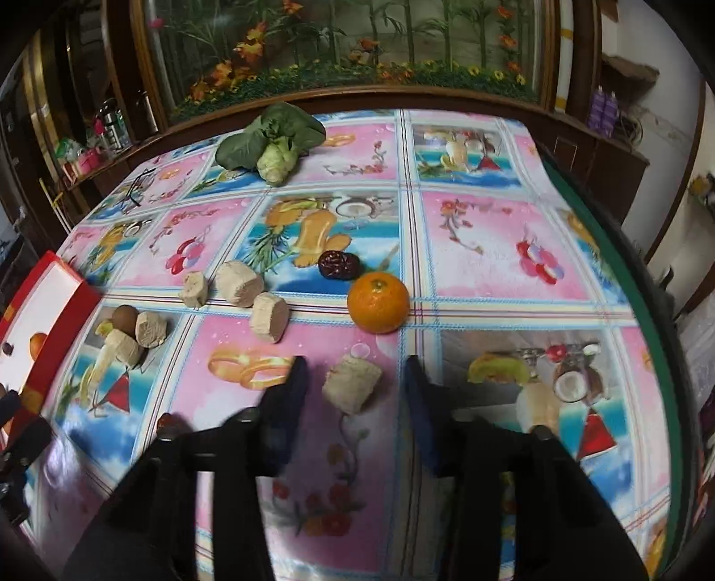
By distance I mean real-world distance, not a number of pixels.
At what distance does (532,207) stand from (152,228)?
405mm

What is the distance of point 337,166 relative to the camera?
0.924ft

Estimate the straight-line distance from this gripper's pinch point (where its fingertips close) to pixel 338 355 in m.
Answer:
0.013

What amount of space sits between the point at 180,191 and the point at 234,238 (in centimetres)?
18.9

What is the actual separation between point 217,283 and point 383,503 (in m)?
0.146

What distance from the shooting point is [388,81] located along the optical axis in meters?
0.817

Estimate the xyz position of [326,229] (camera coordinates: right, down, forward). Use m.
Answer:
(-0.021, -0.049, 0.205)

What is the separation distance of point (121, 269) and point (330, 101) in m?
0.977

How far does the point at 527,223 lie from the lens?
199 millimetres

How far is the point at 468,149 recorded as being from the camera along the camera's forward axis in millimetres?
278

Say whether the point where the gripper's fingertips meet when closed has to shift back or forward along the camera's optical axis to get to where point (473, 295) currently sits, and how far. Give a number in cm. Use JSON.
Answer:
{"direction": "forward", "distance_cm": 2.5}

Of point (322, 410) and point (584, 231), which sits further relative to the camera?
point (584, 231)

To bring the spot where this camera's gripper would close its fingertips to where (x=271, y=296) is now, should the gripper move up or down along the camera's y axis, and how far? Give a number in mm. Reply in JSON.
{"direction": "up", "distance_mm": 36}

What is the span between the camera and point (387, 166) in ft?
0.893

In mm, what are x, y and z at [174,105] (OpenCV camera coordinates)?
(-890, -935, 898)

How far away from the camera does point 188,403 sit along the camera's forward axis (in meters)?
0.121

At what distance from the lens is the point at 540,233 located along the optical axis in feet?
0.621

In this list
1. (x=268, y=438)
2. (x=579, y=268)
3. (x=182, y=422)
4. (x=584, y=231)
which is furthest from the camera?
(x=584, y=231)

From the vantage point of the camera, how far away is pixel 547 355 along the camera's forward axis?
123 millimetres

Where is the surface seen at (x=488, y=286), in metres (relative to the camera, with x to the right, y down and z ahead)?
(0.084, -0.005, 0.157)

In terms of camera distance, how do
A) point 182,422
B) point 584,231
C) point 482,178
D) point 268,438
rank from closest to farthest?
point 268,438, point 182,422, point 584,231, point 482,178

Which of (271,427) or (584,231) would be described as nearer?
(271,427)

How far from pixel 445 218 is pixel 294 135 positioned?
191 millimetres

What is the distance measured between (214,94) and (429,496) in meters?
1.398

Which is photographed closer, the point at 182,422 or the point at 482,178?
the point at 182,422

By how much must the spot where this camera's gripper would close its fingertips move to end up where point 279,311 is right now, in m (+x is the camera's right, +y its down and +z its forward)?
(-0.040, -0.028, 0.009)

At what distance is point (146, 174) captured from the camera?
37.4 cm
